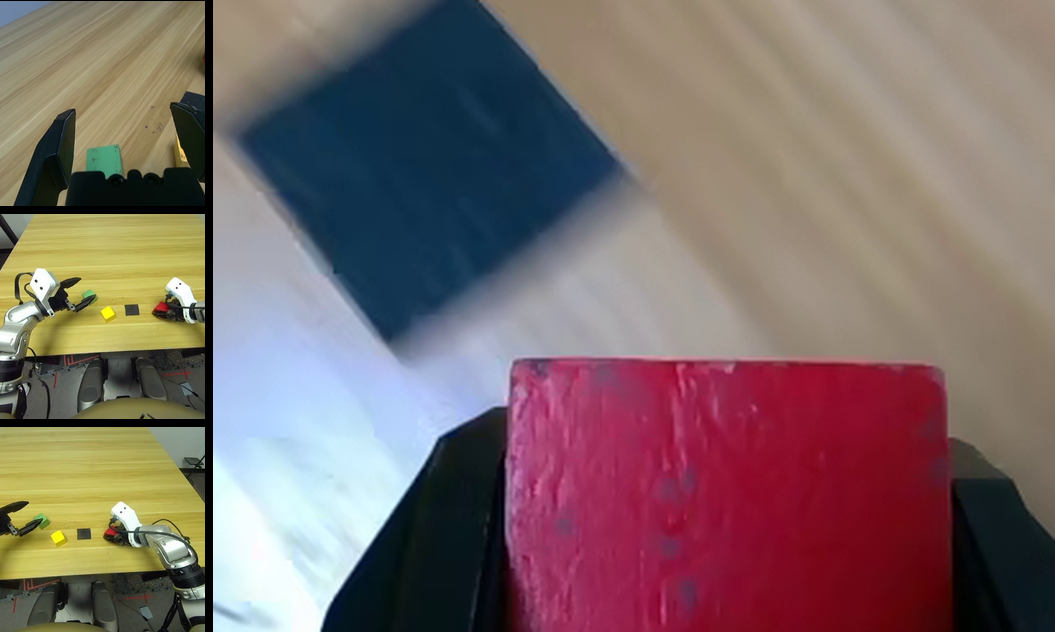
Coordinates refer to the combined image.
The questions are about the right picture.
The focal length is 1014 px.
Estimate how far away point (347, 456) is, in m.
0.158
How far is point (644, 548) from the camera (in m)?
0.101
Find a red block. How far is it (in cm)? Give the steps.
Pixel: (728, 579)
Edges: (510, 588), (951, 588)
Span in pixels = 951 - 510 = 441 px
Physical span: about 4.4 cm
Depth = focal length * physical span / span in pixels = 1014 * 4.4 / 441 = 10.1 cm
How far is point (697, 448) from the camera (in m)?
0.104
